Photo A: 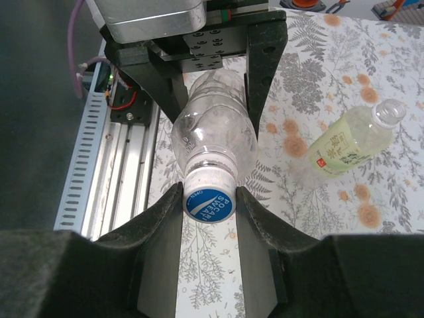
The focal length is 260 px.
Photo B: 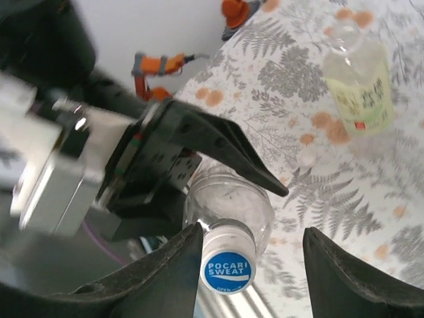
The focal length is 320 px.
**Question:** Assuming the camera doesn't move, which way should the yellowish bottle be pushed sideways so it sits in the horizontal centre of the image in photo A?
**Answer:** Left.

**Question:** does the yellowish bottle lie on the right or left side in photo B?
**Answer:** Right.

